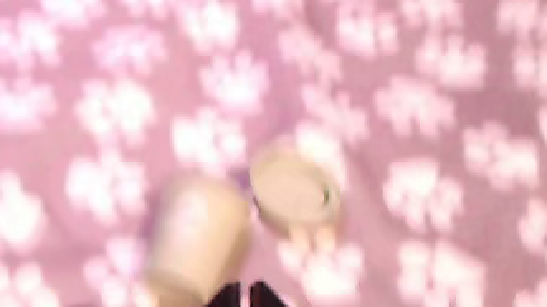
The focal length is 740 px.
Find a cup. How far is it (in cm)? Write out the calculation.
Pixel: (199, 243)
Edges: (152, 237), (240, 259)
Apparent span = √((240 - 152)² + (259 - 237)²) = 91 px
Real span ≈ 3.2 cm
Depth = focal length × real span / apparent span = 740 × 3.2 / 91 = 26.0 cm
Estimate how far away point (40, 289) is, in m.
0.26
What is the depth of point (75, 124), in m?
0.31
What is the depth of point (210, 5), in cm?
37.1
